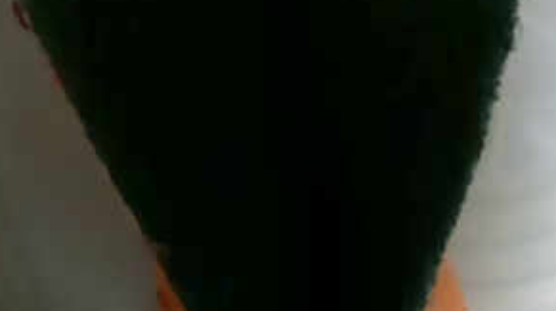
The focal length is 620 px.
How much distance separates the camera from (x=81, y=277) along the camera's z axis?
10.3 centimetres

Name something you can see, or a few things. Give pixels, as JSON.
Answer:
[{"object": "sponge", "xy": [293, 151]}]

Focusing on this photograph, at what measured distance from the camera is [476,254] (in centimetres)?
10.4

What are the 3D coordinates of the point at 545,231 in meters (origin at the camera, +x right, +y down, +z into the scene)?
(0.046, 0.013, 0.103)

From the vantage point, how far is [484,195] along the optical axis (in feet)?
0.336

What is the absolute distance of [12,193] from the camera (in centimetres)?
9.9

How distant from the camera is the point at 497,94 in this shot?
100 mm

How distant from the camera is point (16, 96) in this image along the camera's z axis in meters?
0.097

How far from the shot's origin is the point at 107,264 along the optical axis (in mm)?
103

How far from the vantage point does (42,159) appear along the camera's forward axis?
0.099 m
